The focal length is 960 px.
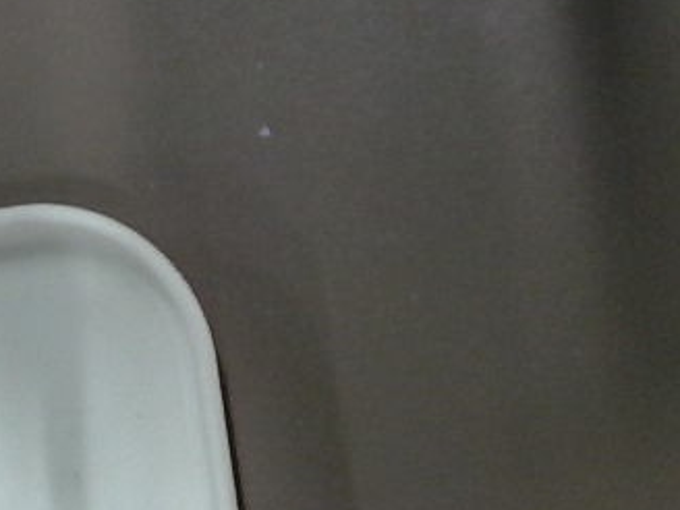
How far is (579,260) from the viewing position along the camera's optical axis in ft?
0.618

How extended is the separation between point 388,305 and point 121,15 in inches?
3.21

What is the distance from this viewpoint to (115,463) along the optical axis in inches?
7.63

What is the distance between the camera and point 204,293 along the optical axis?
7.63 inches

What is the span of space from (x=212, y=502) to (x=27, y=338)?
0.167 feet

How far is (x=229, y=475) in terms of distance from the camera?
0.188 meters

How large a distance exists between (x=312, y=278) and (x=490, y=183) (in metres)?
0.039

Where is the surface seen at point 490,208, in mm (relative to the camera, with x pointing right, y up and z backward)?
(29, 9, -189)

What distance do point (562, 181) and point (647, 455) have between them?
0.053 meters

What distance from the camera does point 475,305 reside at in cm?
19.0

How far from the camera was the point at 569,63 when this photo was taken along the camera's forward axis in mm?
188

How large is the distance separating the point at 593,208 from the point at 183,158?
0.080 m

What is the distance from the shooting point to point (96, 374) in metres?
0.194

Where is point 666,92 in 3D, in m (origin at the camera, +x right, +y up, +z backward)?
(0.061, 0.031, -0.187)

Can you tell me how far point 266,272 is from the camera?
0.193 metres

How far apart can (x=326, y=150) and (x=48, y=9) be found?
0.219ft

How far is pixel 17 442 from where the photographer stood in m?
0.196

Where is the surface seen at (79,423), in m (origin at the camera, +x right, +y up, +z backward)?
(-0.053, -0.035, -0.194)
